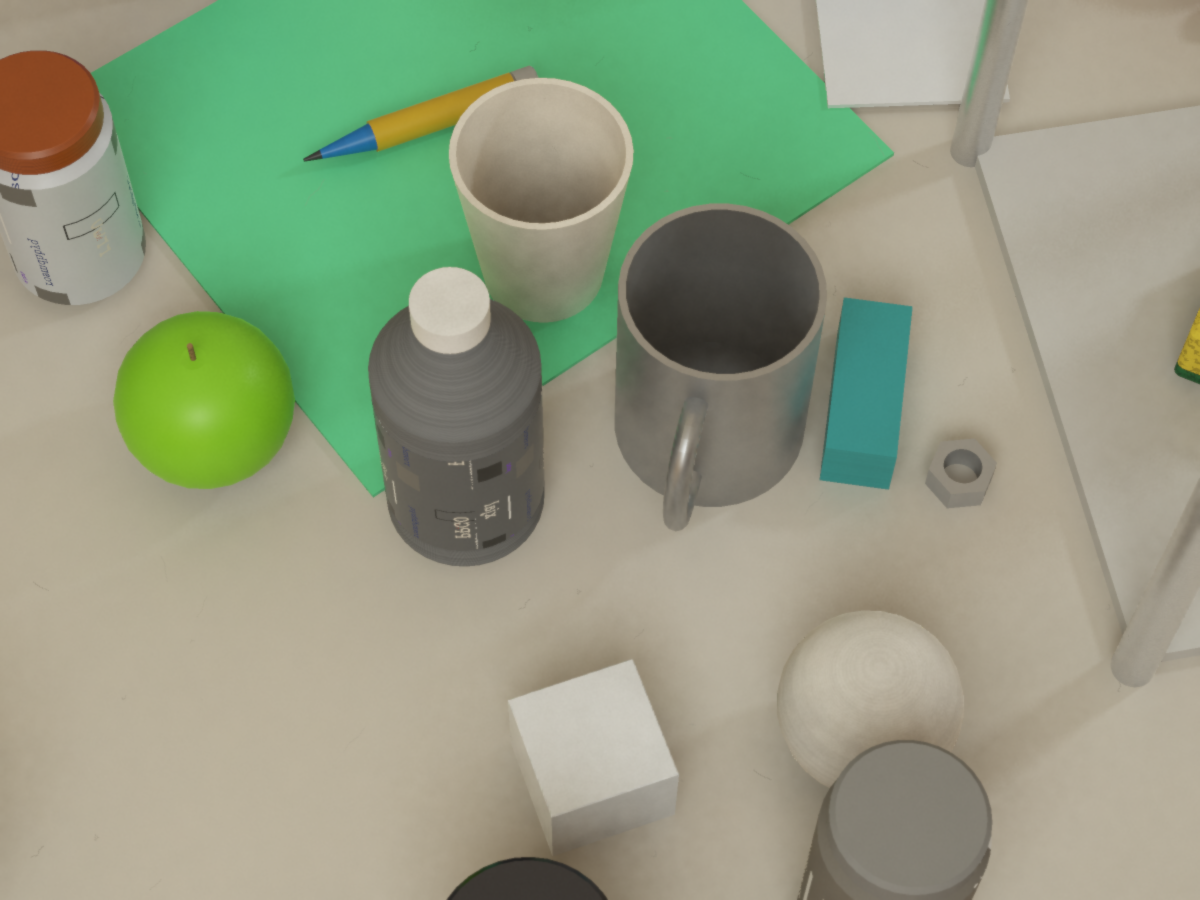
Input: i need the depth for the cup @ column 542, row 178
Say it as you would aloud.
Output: Forty-three inches
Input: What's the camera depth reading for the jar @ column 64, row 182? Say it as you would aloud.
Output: Forty inches
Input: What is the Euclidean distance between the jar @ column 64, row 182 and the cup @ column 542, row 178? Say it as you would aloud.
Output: Eight inches
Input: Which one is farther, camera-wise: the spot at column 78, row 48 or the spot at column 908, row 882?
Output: The spot at column 78, row 48
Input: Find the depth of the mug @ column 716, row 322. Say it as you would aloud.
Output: Forty-two inches
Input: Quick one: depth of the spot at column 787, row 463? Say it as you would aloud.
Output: Forty-one inches
